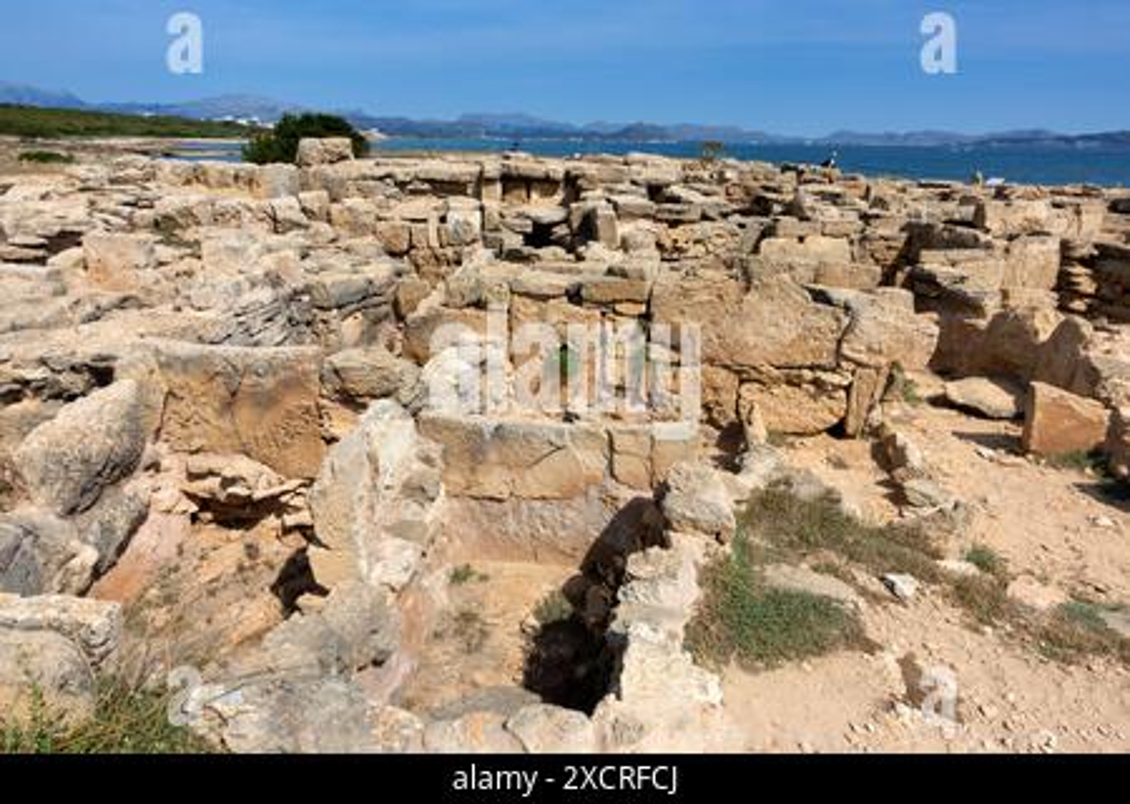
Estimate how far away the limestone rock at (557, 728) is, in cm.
334.0
